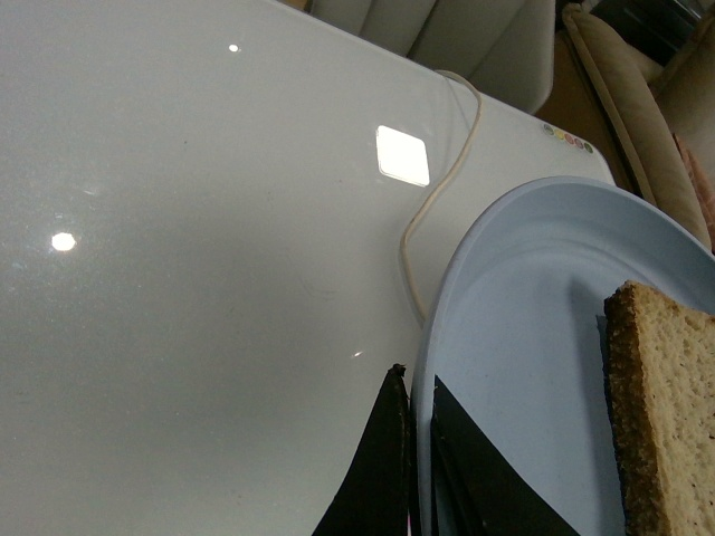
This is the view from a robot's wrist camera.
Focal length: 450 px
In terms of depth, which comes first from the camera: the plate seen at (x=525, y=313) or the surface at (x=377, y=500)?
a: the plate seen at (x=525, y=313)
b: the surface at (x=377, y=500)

b

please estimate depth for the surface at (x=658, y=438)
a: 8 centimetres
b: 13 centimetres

b

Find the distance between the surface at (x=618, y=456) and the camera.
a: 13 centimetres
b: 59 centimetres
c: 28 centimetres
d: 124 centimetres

a

